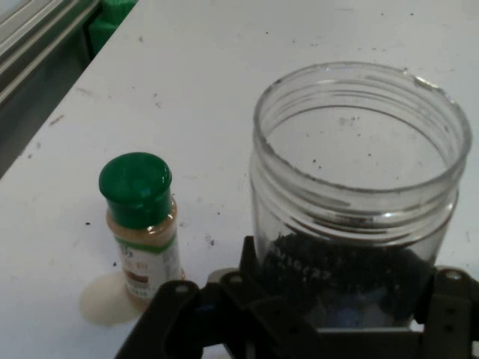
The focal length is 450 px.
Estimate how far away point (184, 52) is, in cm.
54.3
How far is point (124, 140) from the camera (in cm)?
41.6
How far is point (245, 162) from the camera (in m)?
0.395
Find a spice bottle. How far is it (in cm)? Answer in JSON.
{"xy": [135, 179], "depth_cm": 22.9}
